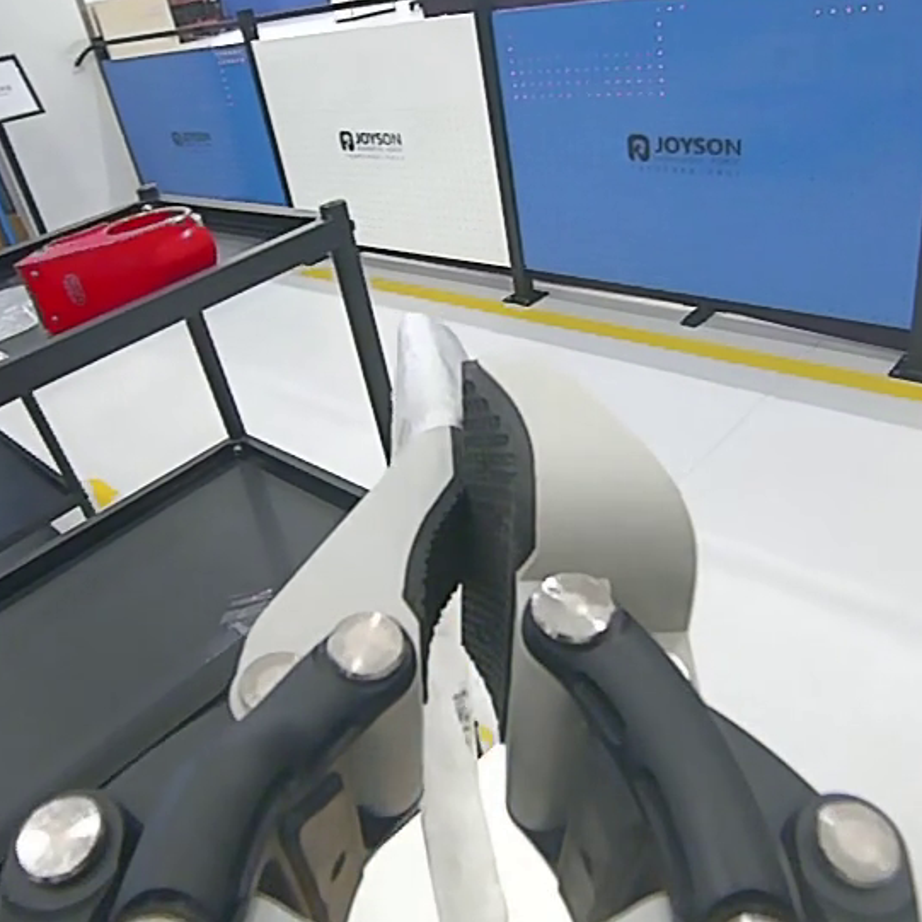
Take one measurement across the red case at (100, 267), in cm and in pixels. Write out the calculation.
Actual span ≈ 13.7 cm
Opposite edges: (31, 298), (201, 224)
Span in the image = √((201 - 31)² + (298 - 224)²) = 185 px
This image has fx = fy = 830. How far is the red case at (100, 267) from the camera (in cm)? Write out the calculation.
Distance = focal length × actual span / span in the image = 830 × 13.7 / 185 = 61.5 cm
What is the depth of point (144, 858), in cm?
6.5
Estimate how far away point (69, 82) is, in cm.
374.4
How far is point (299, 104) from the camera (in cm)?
331.7
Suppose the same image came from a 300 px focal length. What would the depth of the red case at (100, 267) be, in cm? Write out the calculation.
Distance = focal length × actual span / span in the image = 300 × 13.7 / 185 = 22.2 cm
